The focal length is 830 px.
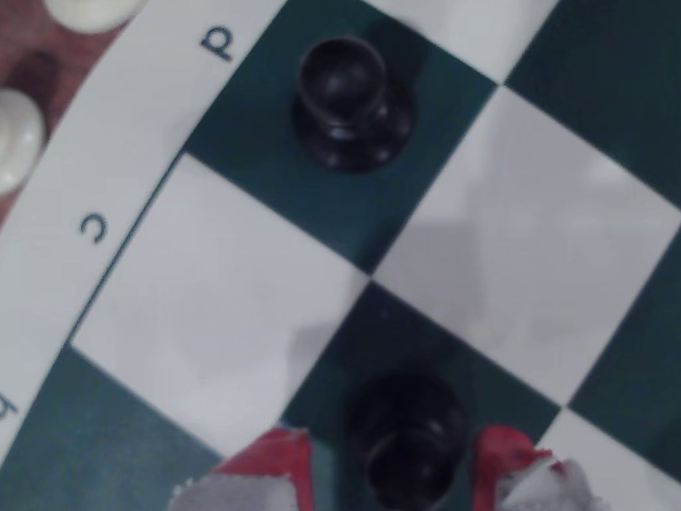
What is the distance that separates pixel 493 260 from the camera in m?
0.127

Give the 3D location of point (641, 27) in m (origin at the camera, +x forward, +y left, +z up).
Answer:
(0.126, -0.050, 0.039)

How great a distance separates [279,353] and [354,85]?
48 mm

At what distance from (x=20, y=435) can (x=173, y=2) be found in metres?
0.079

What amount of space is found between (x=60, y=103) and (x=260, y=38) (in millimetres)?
37

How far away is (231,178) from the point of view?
13.0 cm

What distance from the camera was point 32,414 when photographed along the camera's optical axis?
0.132 metres

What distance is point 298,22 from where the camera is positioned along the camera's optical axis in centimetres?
13.0

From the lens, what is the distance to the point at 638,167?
126 mm

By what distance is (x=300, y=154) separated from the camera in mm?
129

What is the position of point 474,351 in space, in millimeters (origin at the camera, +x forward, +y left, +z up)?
(127, -21, -15)

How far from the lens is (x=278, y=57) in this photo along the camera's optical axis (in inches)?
5.12

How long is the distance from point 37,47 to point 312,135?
5.5 cm

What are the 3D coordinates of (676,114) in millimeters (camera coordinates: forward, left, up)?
(126, -55, 24)

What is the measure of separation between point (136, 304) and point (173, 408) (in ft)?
0.059

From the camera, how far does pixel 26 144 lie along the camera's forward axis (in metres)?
0.129

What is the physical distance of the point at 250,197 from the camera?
0.426ft
